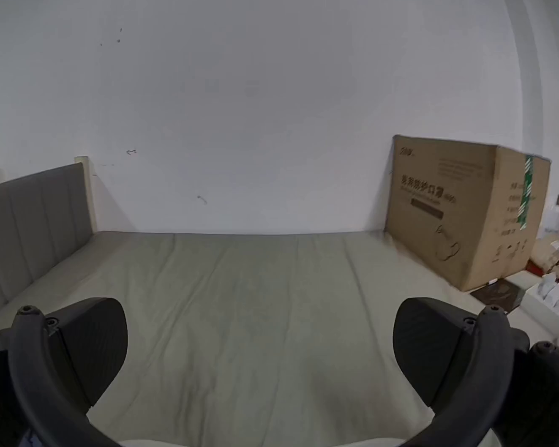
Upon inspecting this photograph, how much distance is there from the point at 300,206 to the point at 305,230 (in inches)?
5.02

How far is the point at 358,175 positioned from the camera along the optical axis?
1.119m

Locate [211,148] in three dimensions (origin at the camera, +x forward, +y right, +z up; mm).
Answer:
(982, -298, 326)

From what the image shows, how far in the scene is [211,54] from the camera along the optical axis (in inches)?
32.68

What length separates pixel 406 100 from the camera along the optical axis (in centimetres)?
101.0

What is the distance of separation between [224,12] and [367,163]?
982 mm

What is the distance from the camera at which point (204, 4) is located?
0.727 metres

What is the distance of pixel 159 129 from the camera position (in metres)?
0.917

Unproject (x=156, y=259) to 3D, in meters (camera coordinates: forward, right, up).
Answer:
(0.831, -0.462, -0.149)

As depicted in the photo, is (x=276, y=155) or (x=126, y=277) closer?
(x=126, y=277)

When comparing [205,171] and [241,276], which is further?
[205,171]

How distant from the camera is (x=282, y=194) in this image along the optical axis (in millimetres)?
1100

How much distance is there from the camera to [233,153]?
3.297 ft

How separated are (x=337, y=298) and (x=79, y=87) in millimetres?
1439

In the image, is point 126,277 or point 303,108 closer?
point 126,277

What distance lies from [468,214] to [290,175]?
751 millimetres

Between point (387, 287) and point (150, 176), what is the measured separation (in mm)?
1067

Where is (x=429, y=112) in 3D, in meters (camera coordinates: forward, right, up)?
(1.040, 0.826, 0.561)

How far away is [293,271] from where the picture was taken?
83.2 centimetres

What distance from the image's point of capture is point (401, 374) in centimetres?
42.3

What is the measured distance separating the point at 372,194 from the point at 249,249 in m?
0.671
